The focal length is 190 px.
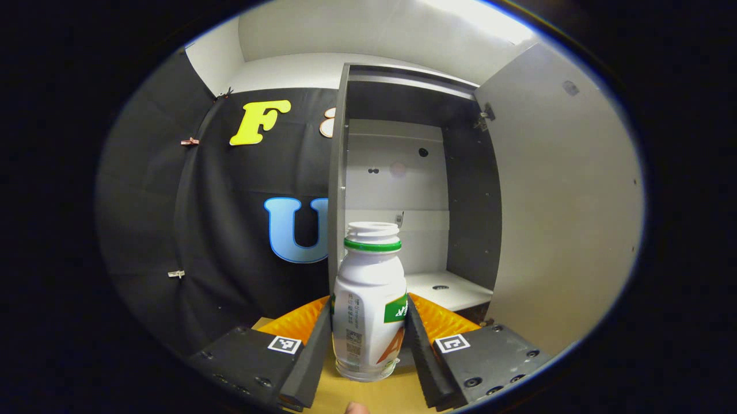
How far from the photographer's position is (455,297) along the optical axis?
14.08 inches

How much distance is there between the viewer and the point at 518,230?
276 mm

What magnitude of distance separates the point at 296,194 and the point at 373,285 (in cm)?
69.6

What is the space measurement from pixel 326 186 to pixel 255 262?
48.3 centimetres

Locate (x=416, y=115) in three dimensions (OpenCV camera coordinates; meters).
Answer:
(0.168, -0.369, 0.547)

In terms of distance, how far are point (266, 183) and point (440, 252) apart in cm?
75.3

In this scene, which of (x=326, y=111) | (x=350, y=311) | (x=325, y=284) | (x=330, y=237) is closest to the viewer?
(x=350, y=311)

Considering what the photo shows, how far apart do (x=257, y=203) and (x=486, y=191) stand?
2.673 feet

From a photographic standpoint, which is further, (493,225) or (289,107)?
(289,107)

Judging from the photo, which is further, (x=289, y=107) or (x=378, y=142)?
(x=289, y=107)

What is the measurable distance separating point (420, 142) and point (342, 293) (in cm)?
65.7

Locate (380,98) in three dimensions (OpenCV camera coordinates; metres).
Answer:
(0.036, -0.357, 0.433)

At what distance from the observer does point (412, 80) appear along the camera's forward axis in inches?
13.63

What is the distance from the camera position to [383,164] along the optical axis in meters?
0.599

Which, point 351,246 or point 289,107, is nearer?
point 351,246

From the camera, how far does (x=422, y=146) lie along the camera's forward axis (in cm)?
62.1

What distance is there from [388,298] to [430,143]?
668 millimetres

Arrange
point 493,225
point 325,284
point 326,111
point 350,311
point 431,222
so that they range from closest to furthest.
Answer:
point 350,311 → point 493,225 → point 431,222 → point 325,284 → point 326,111

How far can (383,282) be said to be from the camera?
0.332 feet

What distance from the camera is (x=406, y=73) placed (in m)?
0.341

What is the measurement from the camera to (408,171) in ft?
1.983

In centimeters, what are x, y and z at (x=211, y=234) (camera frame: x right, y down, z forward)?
(-70.4, 12.6, 60.0)

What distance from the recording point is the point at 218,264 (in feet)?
1.956
